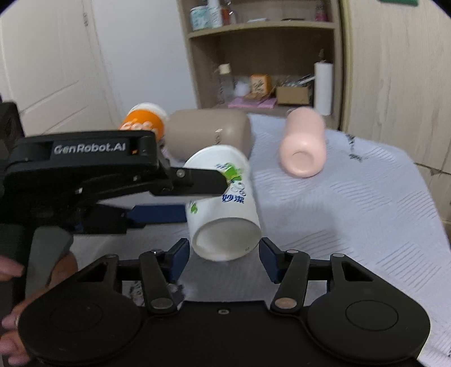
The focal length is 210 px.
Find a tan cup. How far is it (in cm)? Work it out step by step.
Pixel: (191, 130)
Edge pixels: (165, 136), (251, 131)
Apparent size = sqrt((251 - 165)^2 + (136 - 131)^2) = 86 px
Physical size ≈ 11.1 cm
Depth = focal length * physical size / apparent size = 210 * 11.1 / 86 = 27.1 cm
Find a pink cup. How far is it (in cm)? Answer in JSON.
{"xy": [303, 147], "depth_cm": 21.3}
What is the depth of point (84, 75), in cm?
95.4
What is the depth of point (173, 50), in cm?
91.3
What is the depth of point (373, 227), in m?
0.166
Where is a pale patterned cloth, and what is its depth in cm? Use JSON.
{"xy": [368, 208], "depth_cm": 18.6}
